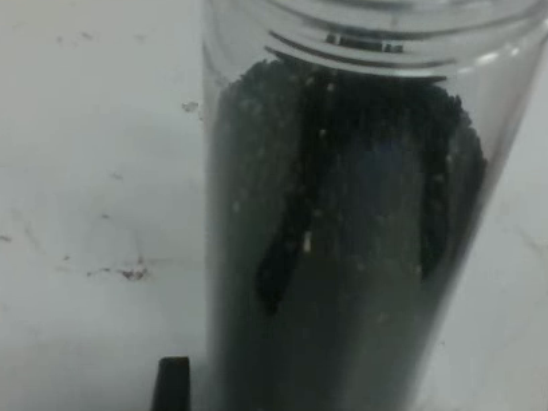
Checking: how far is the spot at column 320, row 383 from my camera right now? 19.7 cm.
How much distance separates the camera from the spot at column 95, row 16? 41.1 cm.
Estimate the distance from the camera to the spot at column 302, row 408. 20.6 cm.
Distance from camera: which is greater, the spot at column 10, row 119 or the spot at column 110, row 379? The spot at column 10, row 119.
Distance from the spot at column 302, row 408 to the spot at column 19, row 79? 23.7 cm.
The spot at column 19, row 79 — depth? 37.4 cm.
